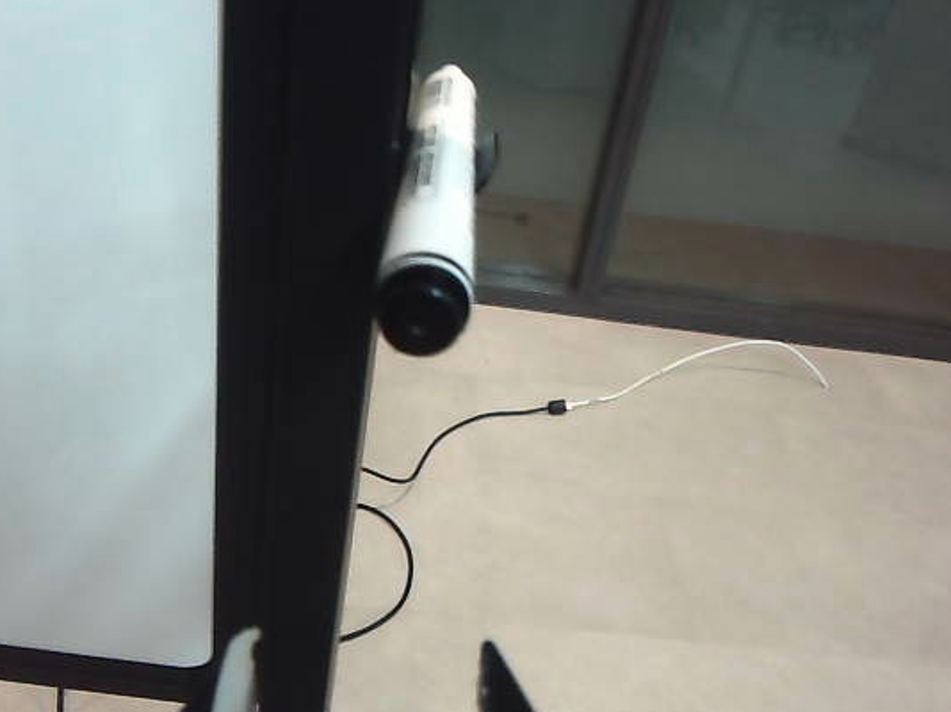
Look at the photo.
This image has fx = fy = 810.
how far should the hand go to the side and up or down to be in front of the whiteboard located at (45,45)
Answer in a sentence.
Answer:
You point straight at the whiteboard after moving 7.3 centimeters to the left and 4.6 centimeters up.
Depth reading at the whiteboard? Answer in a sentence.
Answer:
From where the picture was taken, the whiteboard is about 16.3 centimeters away.
